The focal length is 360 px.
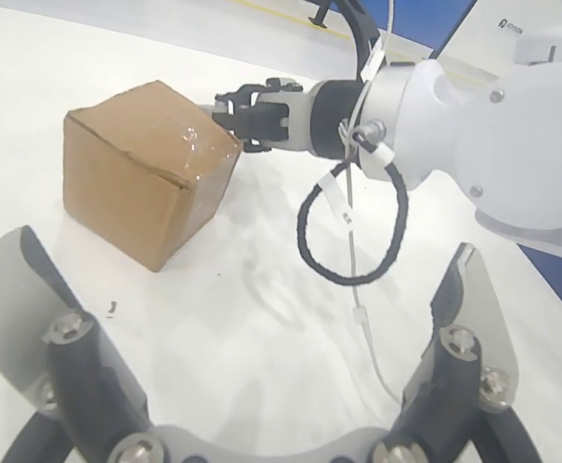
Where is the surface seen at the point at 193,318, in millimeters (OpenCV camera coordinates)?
(-59, 59, 239)

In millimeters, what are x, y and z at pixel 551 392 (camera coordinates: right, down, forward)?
(260, 155, 334)

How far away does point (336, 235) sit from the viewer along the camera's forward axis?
1.161 feet

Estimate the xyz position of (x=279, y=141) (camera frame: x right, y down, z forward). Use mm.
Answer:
(-1, -64, 252)

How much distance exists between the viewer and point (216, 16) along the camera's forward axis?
7.744 ft

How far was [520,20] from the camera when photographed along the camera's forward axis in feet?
11.610

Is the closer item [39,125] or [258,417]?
[258,417]

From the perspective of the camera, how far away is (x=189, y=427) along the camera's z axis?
19.6cm

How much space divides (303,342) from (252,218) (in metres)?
0.120

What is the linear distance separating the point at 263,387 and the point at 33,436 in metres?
0.170

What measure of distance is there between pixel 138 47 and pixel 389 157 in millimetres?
385

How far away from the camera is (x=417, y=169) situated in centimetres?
20.6

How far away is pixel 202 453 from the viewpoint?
0.202 feet

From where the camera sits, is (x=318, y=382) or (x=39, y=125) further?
(x=39, y=125)

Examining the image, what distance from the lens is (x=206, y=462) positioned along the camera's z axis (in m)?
0.060

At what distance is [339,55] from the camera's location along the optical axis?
2.842 meters

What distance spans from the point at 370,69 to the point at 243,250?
6.45 inches

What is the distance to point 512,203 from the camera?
170 millimetres

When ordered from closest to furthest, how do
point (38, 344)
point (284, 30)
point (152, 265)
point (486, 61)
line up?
1. point (38, 344)
2. point (152, 265)
3. point (284, 30)
4. point (486, 61)

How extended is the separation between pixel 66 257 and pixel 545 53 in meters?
0.294

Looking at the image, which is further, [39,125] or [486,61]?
[486,61]

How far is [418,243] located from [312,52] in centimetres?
261.6

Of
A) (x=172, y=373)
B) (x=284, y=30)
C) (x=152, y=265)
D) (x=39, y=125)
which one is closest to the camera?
(x=172, y=373)
